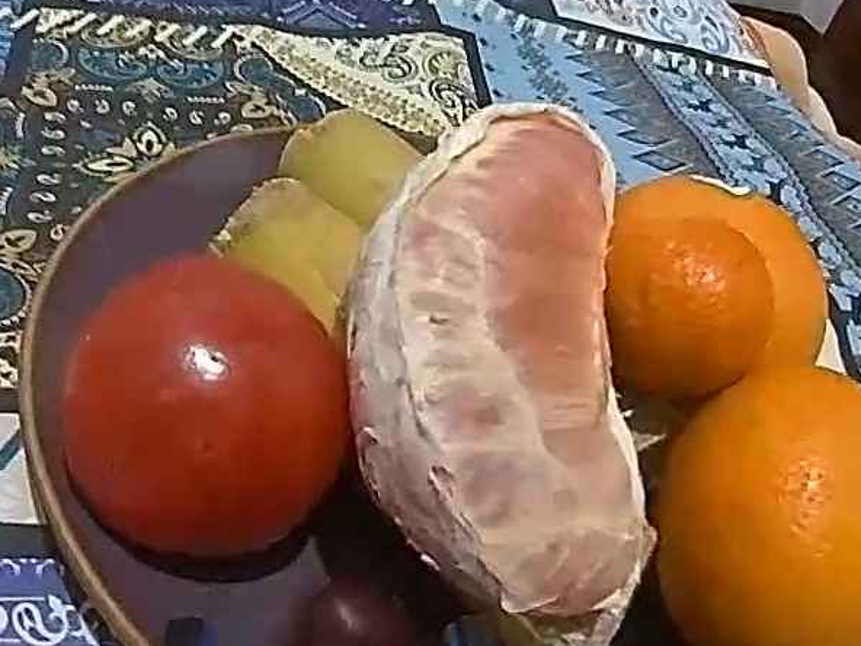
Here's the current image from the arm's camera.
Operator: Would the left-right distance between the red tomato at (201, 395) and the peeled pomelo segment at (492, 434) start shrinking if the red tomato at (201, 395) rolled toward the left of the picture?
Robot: no
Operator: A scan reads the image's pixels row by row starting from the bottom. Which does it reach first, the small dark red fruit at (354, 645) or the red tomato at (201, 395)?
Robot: the small dark red fruit
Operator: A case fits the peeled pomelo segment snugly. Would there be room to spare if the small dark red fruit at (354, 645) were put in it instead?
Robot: yes
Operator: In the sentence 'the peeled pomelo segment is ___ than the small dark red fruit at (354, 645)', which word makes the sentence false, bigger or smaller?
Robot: smaller
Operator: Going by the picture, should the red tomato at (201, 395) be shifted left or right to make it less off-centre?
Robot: right
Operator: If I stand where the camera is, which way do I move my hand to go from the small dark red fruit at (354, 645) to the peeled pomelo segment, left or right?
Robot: right
